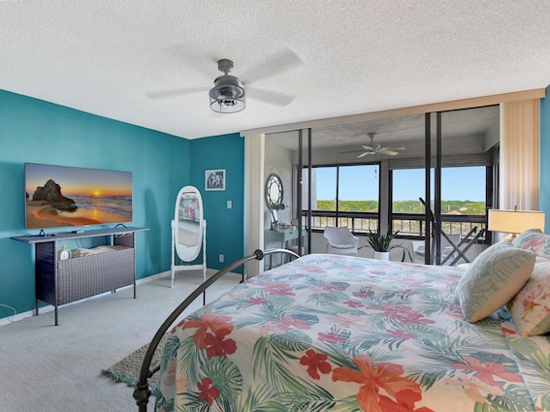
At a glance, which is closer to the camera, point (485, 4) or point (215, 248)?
point (485, 4)

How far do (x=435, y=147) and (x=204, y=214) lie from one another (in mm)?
3603

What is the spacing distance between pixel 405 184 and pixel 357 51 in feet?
12.0

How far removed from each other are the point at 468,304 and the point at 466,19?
1666mm

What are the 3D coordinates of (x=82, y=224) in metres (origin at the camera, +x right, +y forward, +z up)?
(-2.30, 3.25, -0.22)

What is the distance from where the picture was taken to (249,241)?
4.46 m

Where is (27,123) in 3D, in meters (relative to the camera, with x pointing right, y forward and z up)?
(-2.63, 2.86, 0.87)

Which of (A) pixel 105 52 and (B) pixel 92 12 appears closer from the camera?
(B) pixel 92 12

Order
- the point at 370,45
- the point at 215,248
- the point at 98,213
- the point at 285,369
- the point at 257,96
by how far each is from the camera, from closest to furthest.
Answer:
the point at 285,369 → the point at 370,45 → the point at 257,96 → the point at 98,213 → the point at 215,248

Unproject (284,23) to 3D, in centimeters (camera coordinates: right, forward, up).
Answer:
(6, 176, 114)

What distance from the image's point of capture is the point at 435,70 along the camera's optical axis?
95.3 inches

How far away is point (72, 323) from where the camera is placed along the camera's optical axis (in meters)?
2.71

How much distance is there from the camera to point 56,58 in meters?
2.08

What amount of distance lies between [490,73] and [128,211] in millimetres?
4232

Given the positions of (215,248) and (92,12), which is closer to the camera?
(92,12)

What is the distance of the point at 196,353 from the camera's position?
1151 millimetres

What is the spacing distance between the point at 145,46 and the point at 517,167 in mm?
3664

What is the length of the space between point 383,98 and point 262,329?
283cm

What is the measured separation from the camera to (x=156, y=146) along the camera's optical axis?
4.37 m

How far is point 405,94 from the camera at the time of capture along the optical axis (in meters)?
2.97

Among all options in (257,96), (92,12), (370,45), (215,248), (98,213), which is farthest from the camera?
(215,248)

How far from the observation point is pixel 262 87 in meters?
2.72

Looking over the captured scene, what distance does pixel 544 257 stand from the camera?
1.54 m
